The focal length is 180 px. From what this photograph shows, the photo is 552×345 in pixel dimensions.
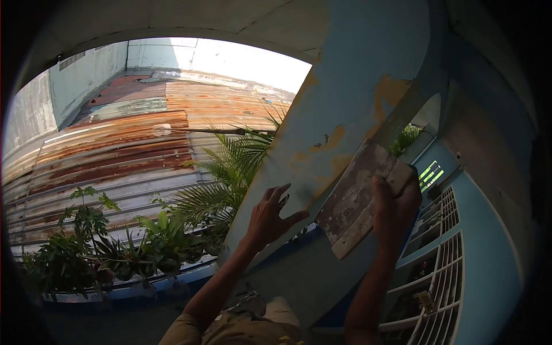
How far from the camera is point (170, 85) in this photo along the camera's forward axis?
15.319 feet

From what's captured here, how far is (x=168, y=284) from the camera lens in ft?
3.64

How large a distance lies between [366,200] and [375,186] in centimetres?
4.3

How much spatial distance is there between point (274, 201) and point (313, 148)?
0.15 meters

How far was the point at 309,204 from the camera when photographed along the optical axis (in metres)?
0.45

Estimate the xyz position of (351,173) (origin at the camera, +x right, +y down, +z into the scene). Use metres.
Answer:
(0.139, -0.011, 0.297)

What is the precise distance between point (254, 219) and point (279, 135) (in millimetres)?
240

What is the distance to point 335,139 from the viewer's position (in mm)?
349

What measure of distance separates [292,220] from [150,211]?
2828mm

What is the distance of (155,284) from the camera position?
1.05 metres

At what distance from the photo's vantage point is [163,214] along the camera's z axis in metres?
1.10

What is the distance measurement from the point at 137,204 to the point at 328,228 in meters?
2.84

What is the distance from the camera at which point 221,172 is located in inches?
53.43

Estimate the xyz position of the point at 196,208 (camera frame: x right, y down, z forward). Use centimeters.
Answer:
(-45.6, 17.1, 97.5)

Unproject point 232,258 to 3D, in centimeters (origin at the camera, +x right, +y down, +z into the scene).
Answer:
(-8.6, 16.4, 33.6)

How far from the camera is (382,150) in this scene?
0.807ft

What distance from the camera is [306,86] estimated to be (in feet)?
1.21
